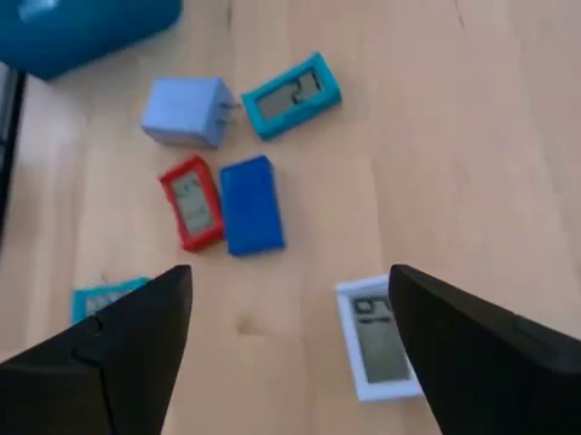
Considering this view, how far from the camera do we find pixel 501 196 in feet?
0.756

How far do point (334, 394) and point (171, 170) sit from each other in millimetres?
183

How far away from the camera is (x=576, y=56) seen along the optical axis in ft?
0.782

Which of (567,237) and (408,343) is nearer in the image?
(408,343)

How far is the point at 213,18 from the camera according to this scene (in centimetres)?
32.7

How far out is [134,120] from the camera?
32.4 cm

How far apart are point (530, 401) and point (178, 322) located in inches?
2.68

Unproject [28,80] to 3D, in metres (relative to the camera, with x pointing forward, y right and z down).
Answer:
(0.380, -0.269, -0.141)

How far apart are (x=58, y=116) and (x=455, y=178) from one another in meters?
0.344

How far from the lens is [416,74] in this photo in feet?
0.863

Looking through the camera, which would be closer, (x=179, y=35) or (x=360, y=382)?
(x=360, y=382)

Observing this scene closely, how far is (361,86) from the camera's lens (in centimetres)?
27.2

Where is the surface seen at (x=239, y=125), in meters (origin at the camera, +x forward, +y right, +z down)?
(0.293, -0.039, -0.069)

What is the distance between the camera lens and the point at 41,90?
37.0 centimetres

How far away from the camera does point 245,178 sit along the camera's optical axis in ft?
0.857

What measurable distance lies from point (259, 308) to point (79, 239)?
168 mm

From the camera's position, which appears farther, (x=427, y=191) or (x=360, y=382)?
(x=427, y=191)

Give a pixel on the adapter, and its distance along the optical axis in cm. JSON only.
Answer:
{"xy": [187, 110], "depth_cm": 27.6}
